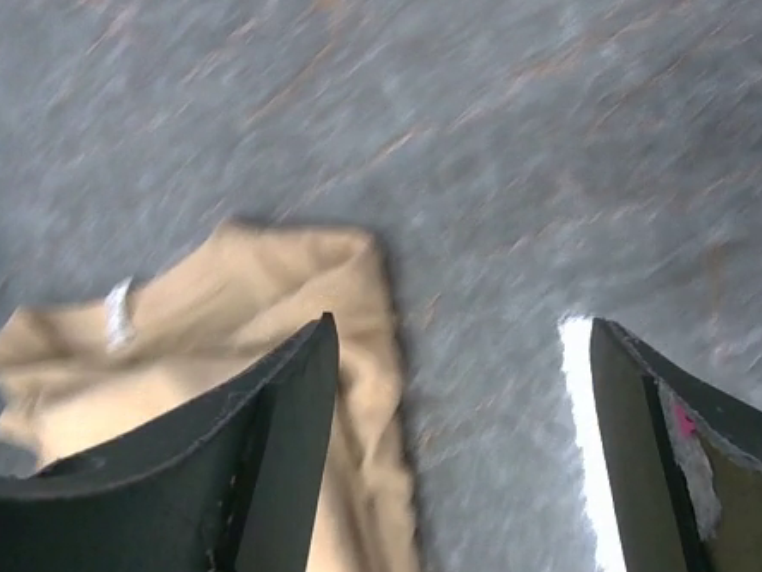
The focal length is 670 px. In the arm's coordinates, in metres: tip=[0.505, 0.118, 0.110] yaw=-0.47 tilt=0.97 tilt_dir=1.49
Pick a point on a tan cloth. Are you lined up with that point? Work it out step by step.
Tan cloth: pixel (253, 284)
Going straight down, the gripper lands at: (597, 302)
Gap right in the picture: about -0.151 m
Gap up in the picture: about 0.004 m
Picture right, in the arm's axes = (cos(yaw), sin(yaw)) = (cos(-0.47), sin(-0.47)) = (0.892, -0.453)
Picture up, in the arm's axes = (-sin(yaw), cos(yaw)) = (0.453, 0.892)
Move = gap right * picture right + gap up * picture up = -0.151 * (0.892, -0.453) + 0.004 * (0.453, 0.892) = (-0.133, 0.072) m
New position = tip + move = (0.505, 0.118) + (-0.133, 0.072) = (0.372, 0.190) m
Distance to move = sqrt((-0.133)^2 + 0.072^2) = 0.151 m
Lined up (within 0.02 m)? 0.151 >= 0.02, so no
